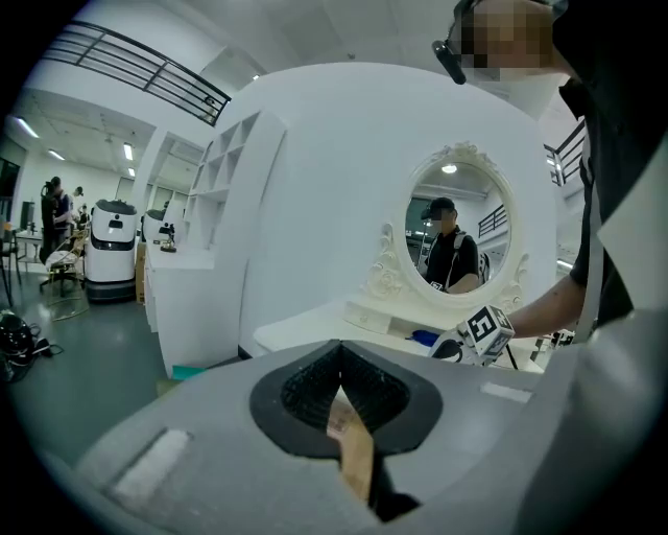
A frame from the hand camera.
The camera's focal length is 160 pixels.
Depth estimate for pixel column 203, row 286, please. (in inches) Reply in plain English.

Along the camera's viewing axis, pixel column 203, row 286 is 30.7 inches out.

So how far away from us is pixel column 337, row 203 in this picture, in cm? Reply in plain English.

The camera is separated from pixel column 337, row 203 by 77.3 centimeters.

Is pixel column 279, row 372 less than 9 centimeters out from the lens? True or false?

True.

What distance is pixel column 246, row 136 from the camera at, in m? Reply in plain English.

Looking through the camera, pixel column 246, row 136 is about 0.952 meters away.

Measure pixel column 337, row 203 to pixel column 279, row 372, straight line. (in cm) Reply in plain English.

The real-world distance between pixel column 337, row 203 and pixel column 279, row 372 is approximately 79.3 centimeters.

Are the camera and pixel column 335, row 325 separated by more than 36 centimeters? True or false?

True.

